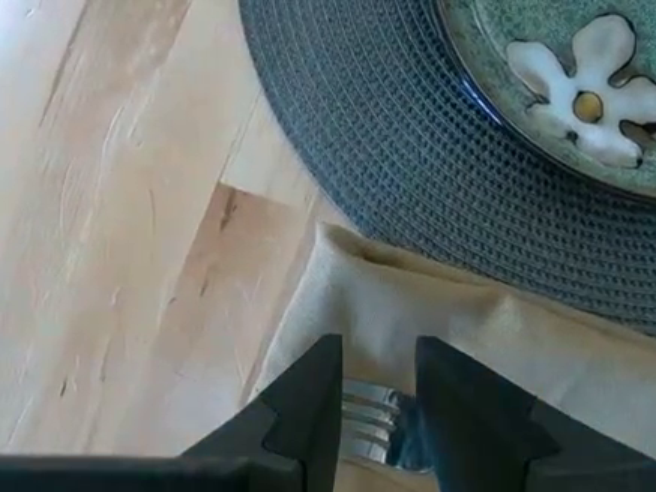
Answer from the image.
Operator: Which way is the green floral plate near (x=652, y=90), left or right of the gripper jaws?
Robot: right
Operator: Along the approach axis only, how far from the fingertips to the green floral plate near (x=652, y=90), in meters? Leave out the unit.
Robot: 0.128
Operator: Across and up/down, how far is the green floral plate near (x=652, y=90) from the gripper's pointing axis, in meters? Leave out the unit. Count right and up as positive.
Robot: 0.127, 0.059
